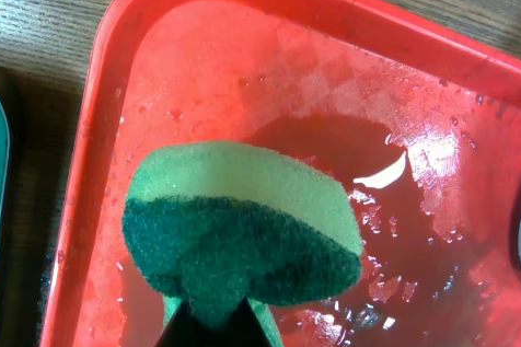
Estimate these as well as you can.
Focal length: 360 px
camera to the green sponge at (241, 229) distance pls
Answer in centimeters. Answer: About 7.8 cm.
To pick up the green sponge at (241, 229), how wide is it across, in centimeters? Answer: roughly 5.5 cm
